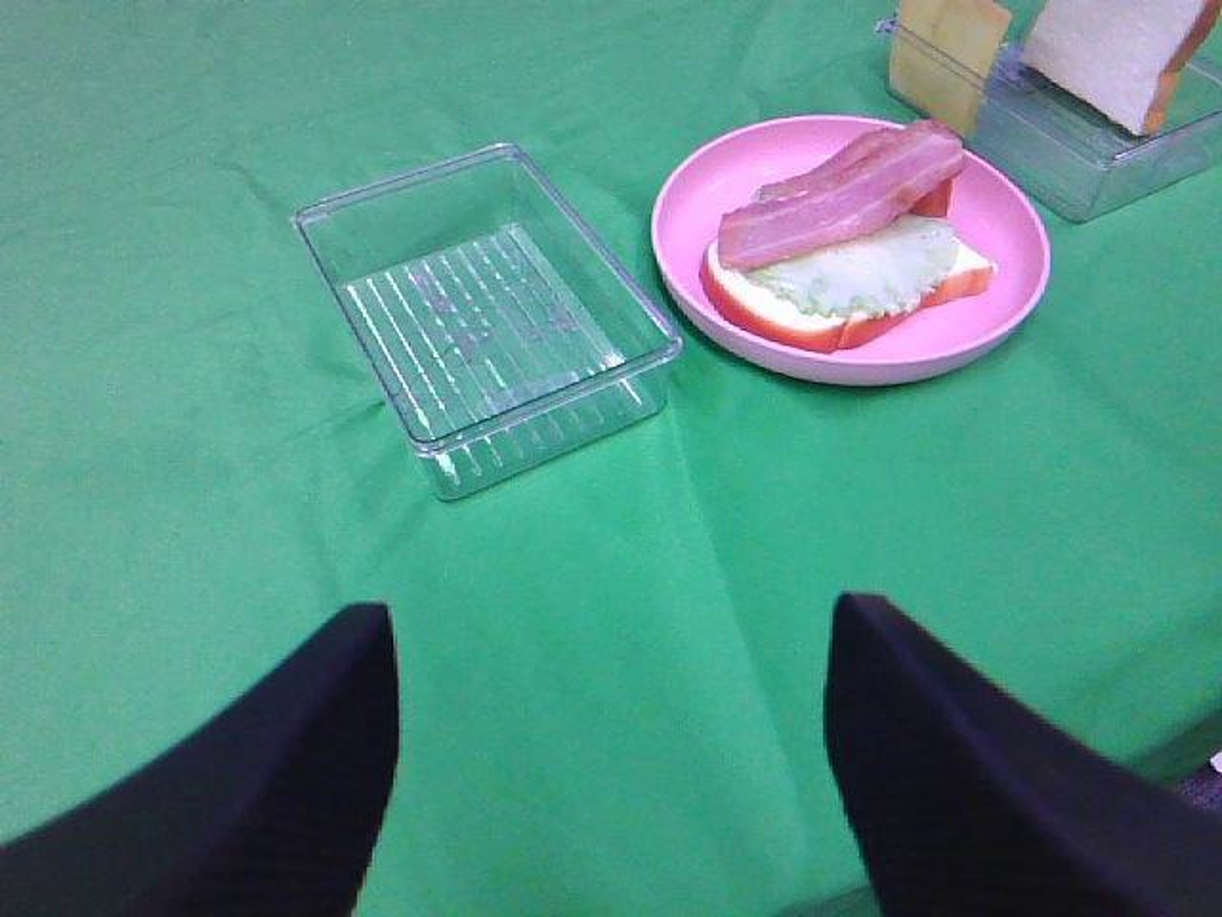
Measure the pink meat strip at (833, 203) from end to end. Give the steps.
Actual span ≈ 14.3 cm
Endpoints: (721, 257), (961, 143)
Span in the image = √((961 − 721)² + (257 − 143)²) = 266 px
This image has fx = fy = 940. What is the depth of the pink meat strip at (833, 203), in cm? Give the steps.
Depth = focal length × actual span ÷ span in the image = 940 × 14.3 ÷ 266 = 50.5 cm
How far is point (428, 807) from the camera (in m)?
0.348
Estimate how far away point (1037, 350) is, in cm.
49.2
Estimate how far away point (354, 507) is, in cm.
43.7
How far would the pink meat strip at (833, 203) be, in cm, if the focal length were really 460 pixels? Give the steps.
Depth = focal length × actual span ÷ span in the image = 460 × 14.3 ÷ 266 = 24.7 cm
